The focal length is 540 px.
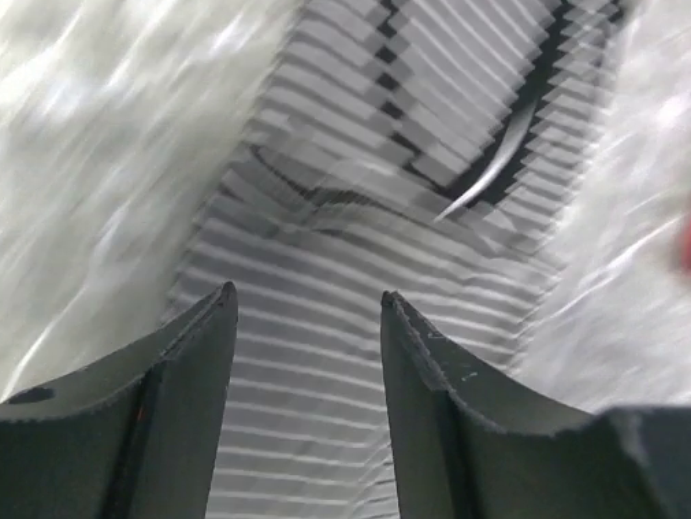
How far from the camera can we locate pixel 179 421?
0.305 ft

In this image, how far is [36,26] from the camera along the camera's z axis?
0.17 meters

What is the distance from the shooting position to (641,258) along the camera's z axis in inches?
15.76

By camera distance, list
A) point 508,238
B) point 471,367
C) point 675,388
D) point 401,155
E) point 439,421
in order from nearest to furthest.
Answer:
point 439,421 < point 471,367 < point 401,155 < point 508,238 < point 675,388

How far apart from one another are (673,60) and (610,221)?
0.383 feet

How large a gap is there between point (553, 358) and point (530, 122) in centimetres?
16.4

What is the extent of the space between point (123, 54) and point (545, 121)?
22.9cm

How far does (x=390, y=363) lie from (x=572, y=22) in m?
0.26

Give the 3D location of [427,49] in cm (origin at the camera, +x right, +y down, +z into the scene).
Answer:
(3.9, -9.9, 25.0)

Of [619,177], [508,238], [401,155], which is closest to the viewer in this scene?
[401,155]

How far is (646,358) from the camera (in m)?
0.44

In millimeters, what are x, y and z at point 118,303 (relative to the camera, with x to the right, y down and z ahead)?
(-87, 17, 203)

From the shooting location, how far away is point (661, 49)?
351 mm

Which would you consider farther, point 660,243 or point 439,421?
point 660,243

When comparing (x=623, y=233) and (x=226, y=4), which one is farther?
(x=623, y=233)

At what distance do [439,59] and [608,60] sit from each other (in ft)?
0.45

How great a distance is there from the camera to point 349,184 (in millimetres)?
245

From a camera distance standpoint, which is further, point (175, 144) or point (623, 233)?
point (623, 233)

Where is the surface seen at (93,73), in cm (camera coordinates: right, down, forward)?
(-8.7, -6.4, 17.8)

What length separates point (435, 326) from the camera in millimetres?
300

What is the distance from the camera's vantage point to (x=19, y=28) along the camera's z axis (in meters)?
0.16

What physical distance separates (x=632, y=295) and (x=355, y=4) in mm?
310

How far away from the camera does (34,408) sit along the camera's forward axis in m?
0.07
